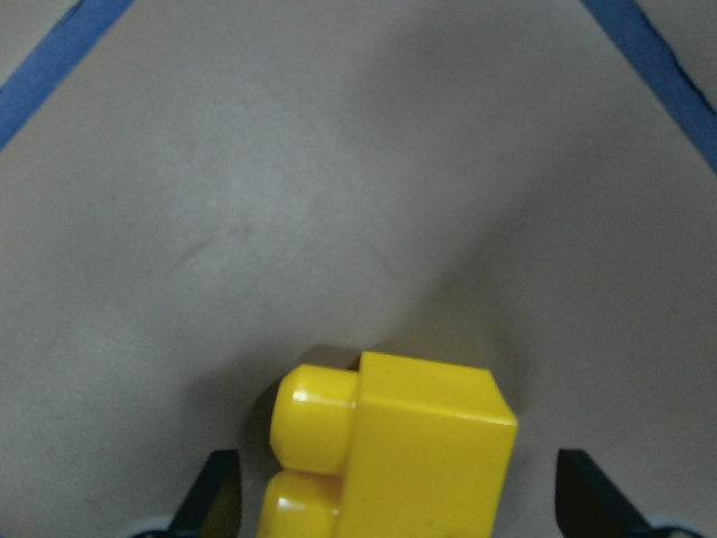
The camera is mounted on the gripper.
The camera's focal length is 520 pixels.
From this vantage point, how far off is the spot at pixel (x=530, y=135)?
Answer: 5.3 inches.
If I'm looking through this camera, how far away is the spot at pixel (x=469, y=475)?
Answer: 4.9 inches.
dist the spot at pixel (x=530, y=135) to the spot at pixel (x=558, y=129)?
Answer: 0.3 inches.
